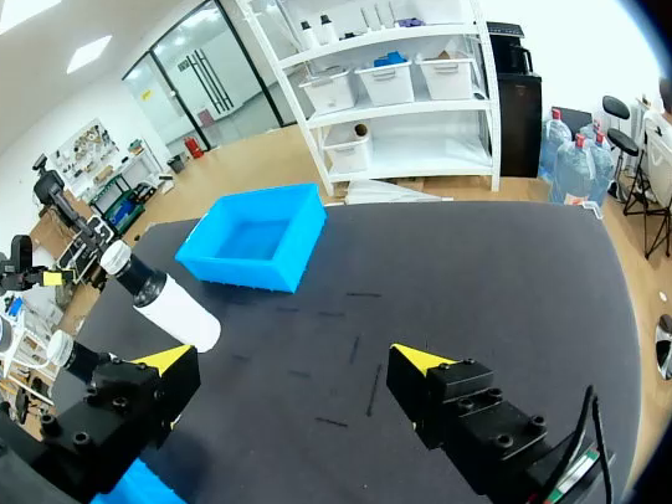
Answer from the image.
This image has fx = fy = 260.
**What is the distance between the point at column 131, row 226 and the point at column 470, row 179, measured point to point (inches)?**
approximately 163.3 inches

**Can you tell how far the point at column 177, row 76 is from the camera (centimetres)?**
approximately 289.7 centimetres

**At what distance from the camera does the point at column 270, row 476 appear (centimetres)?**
approximately 19.3 centimetres

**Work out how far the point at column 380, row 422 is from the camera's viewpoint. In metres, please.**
approximately 0.218 metres

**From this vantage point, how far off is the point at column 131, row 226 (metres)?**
approximately 3.000 metres

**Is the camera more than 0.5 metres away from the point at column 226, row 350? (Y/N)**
N

